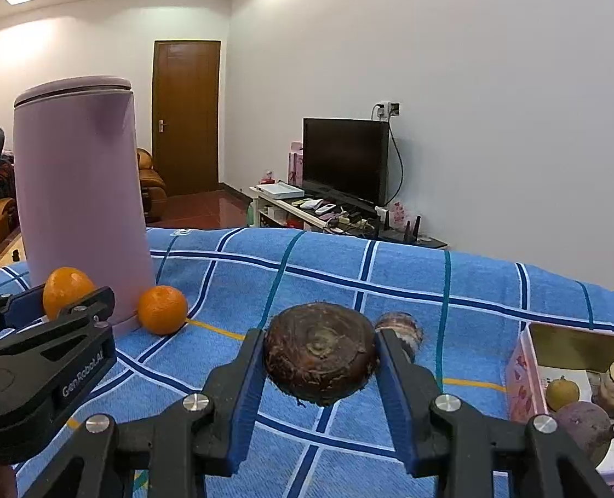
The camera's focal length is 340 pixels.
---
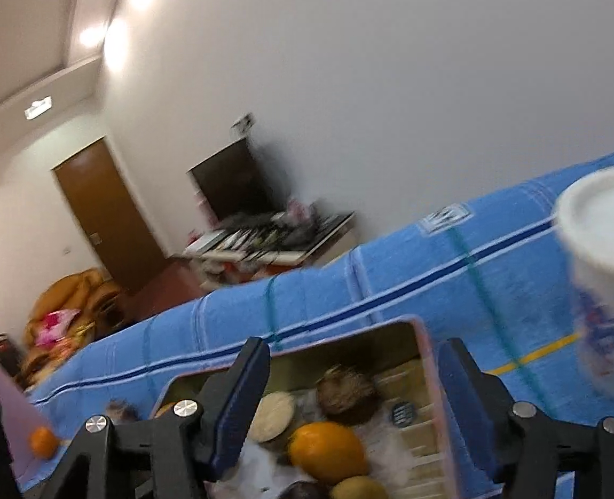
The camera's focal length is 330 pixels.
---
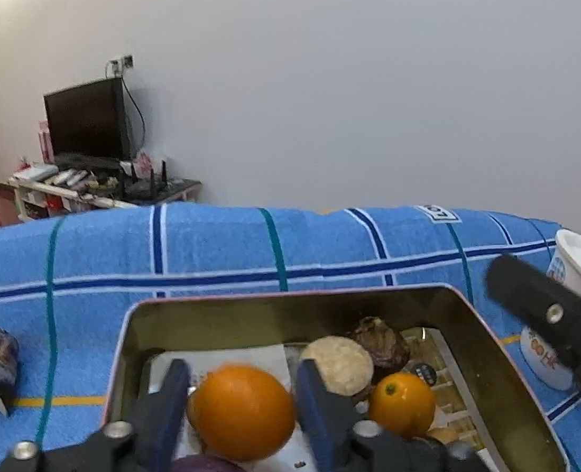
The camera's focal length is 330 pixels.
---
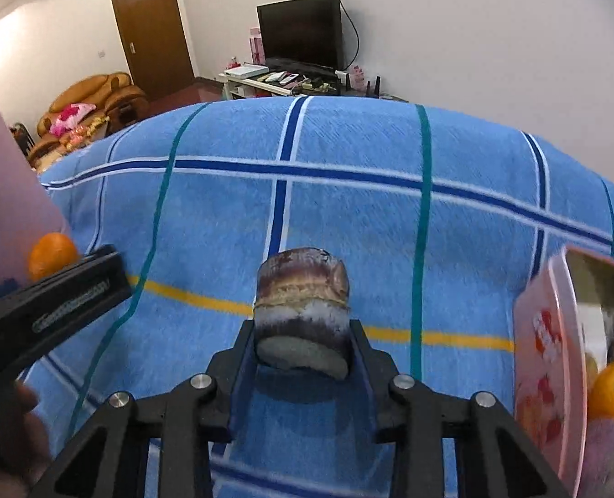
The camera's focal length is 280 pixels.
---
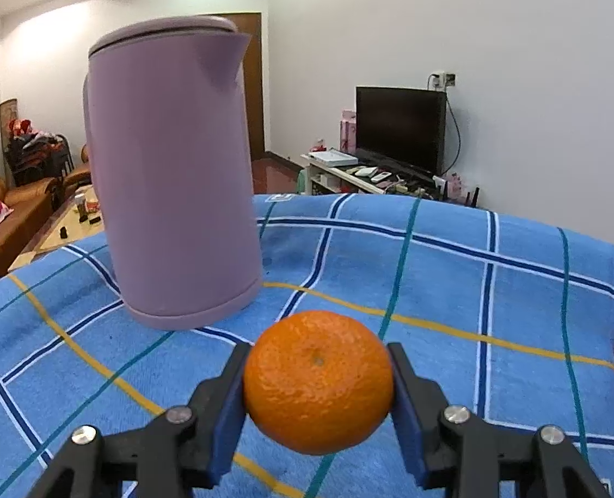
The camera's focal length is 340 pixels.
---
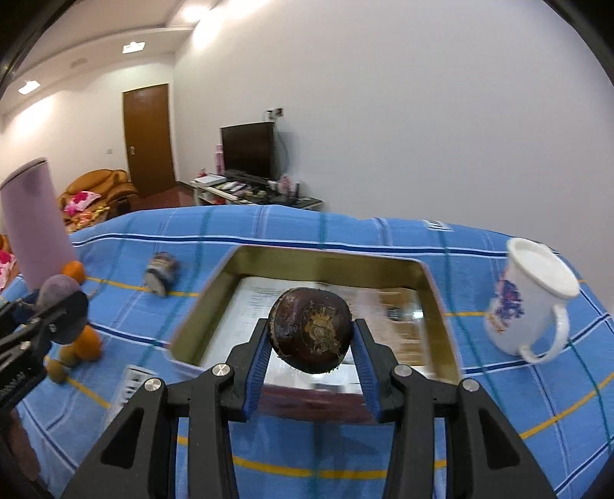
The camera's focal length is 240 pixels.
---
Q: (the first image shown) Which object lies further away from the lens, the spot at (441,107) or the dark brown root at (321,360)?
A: the spot at (441,107)
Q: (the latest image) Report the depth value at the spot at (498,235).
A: roughly 26.4 centimeters
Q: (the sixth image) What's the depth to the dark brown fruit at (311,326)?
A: roughly 10.3 centimeters
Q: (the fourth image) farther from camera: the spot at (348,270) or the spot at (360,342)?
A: the spot at (348,270)
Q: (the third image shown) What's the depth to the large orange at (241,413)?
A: roughly 8.3 centimeters
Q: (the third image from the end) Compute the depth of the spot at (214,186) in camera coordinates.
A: roughly 15.6 centimeters
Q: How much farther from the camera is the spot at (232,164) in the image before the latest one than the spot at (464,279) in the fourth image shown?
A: 10.0 centimeters
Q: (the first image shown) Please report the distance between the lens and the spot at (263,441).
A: roughly 18.0 centimeters
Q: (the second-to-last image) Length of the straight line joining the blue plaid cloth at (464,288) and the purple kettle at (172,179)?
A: roughly 24.0 centimeters
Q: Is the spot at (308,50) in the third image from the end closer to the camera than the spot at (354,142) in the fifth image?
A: yes
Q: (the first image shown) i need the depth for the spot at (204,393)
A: roughly 8.3 centimeters
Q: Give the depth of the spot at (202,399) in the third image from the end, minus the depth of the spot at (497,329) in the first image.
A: -19.0 centimeters
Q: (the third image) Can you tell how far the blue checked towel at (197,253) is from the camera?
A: roughly 20.0 centimeters
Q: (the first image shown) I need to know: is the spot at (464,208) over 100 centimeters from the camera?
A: yes
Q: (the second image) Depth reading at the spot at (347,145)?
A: roughly 135.4 centimeters
